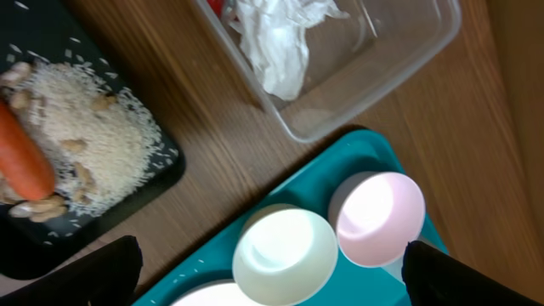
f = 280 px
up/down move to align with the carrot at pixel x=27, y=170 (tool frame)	down by 4 centimetres
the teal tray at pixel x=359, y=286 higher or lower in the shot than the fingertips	lower
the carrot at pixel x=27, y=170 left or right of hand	left
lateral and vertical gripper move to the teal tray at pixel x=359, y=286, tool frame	right by 13 centimetres and down by 28 centimetres
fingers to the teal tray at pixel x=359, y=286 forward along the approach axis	20 centimetres
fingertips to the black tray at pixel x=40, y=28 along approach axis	19 centimetres
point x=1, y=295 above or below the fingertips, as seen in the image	below
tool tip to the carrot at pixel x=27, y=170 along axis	13 centimetres
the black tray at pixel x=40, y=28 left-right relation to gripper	left
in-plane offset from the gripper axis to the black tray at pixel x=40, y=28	left by 20 centimetres and up by 7 centimetres
